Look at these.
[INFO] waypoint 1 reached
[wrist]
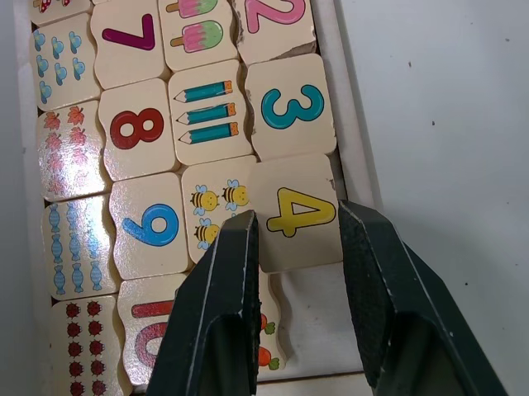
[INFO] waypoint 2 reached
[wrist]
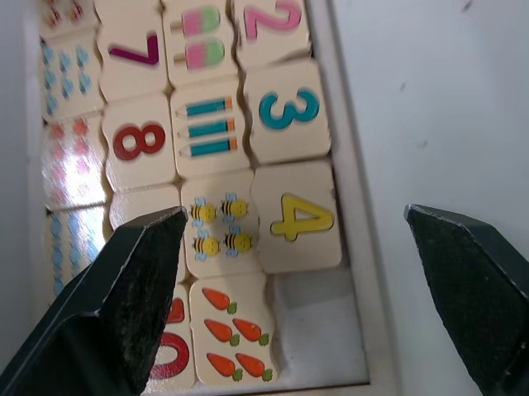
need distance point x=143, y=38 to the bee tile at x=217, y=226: 8 cm.
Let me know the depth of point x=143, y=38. 13 cm.
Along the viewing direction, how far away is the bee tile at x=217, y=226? 11 cm.
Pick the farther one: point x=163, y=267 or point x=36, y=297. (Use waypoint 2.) Point x=36, y=297.
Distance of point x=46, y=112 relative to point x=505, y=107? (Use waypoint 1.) 17 cm.
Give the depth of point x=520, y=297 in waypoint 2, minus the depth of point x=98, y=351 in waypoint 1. -5 cm.
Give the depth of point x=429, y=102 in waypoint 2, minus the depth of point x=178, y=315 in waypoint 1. 5 cm.
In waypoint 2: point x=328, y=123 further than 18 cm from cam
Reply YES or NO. NO.
